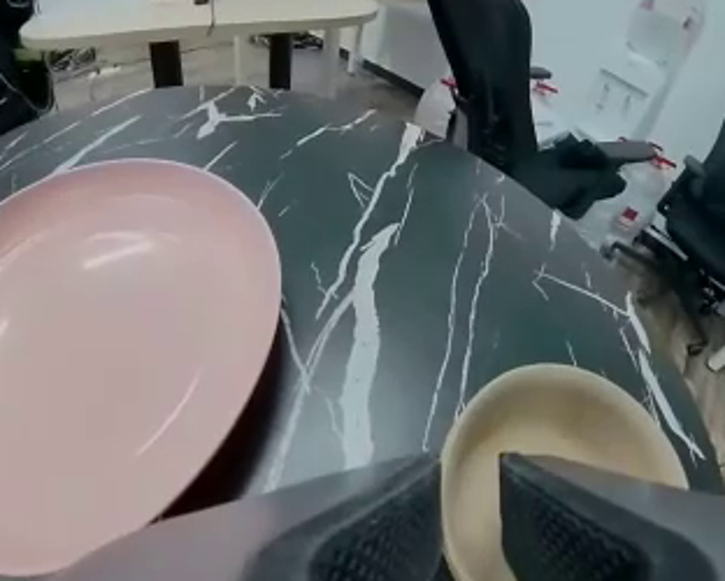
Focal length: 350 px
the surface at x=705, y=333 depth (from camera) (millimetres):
1088
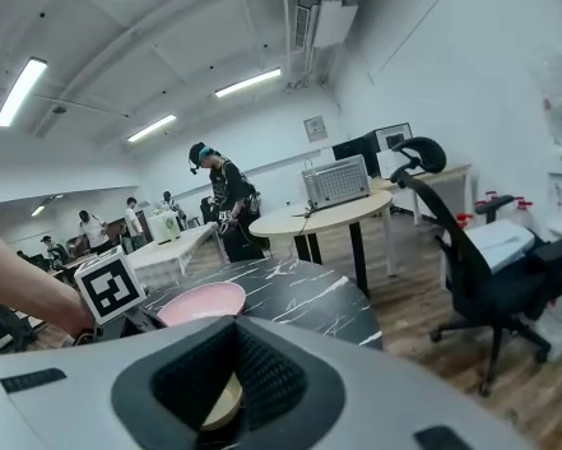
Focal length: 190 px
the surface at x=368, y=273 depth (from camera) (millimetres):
1774
